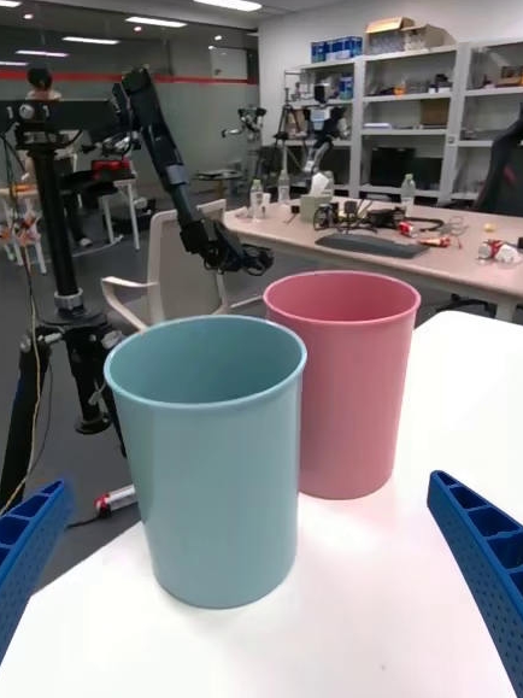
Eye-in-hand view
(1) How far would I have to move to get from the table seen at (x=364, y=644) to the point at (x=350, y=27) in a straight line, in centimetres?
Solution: 828.3 cm
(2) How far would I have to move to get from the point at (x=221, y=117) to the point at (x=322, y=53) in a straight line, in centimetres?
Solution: 179.3 cm
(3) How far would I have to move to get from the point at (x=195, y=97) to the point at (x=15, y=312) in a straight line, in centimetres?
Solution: 533.9 cm
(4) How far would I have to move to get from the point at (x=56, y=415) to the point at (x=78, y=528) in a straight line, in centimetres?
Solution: 83.7 cm
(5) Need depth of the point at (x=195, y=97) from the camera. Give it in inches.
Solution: 290.9 in
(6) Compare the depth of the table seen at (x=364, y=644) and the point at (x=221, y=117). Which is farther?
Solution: the point at (x=221, y=117)
